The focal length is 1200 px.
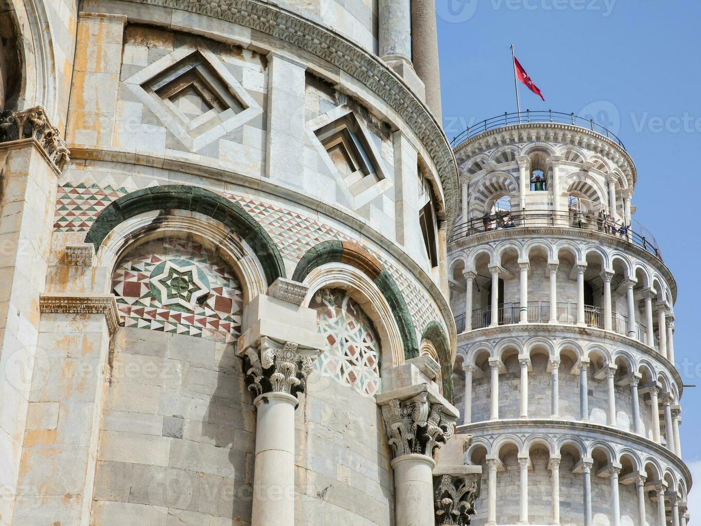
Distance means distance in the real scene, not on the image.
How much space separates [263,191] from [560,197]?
44816 millimetres

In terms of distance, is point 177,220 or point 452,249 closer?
point 177,220

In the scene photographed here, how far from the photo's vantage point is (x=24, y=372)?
477 inches

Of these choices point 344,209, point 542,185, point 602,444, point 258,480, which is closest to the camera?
point 258,480

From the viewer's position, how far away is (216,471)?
1283 centimetres

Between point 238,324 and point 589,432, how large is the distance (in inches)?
1540

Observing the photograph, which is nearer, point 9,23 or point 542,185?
point 9,23

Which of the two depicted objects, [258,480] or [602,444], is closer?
[258,480]

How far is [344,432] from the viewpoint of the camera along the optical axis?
14.2 meters

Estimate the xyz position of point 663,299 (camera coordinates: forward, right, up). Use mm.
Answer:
(56791, 14776, -1733)

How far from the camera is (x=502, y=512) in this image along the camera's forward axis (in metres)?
50.8

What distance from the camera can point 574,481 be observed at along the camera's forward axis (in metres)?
51.1

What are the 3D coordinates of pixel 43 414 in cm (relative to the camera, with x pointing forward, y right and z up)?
(1204, -307, -151)

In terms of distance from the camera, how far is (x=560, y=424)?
50.5 meters

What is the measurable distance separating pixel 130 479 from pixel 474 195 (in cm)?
4852

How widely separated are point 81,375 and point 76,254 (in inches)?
57.3

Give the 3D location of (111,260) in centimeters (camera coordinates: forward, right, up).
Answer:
(1347, -268, 3)

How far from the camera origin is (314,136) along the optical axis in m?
15.7

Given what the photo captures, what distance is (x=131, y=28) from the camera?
15.2 m

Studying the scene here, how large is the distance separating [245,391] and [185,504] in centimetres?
159

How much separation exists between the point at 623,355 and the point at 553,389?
3878 millimetres

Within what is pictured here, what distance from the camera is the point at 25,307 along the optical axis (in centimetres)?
1236

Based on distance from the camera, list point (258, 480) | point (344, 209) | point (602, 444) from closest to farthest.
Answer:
point (258, 480) → point (344, 209) → point (602, 444)
